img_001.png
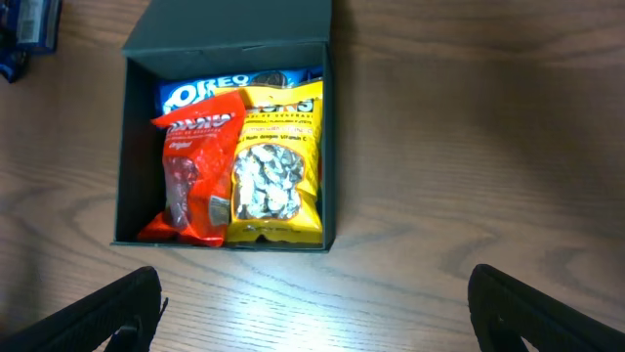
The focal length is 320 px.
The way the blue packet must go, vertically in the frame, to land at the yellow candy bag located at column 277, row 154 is down.
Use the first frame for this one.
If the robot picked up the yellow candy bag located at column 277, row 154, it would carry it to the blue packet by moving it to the left in the frame.
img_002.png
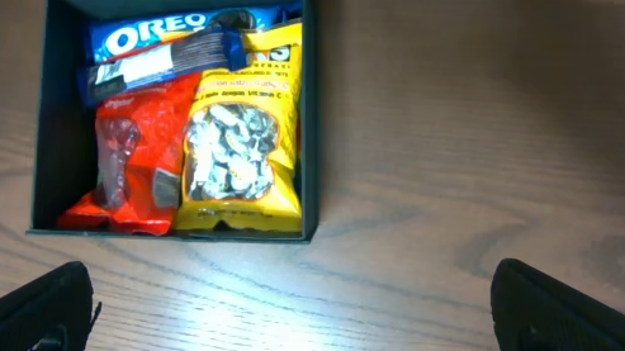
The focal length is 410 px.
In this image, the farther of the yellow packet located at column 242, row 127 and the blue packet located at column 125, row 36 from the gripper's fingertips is the blue packet.
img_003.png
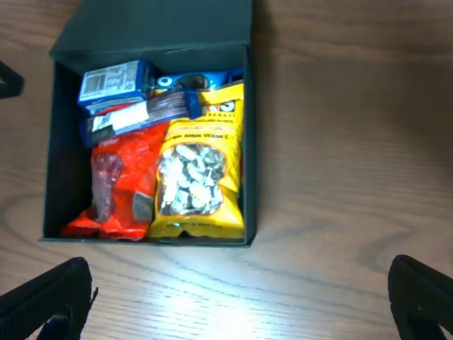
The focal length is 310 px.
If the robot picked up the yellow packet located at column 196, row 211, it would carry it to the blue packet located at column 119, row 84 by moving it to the left in the frame.
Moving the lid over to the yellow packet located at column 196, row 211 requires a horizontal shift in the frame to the right.
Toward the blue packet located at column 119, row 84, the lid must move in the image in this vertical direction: down.
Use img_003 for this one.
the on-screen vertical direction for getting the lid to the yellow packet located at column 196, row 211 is down
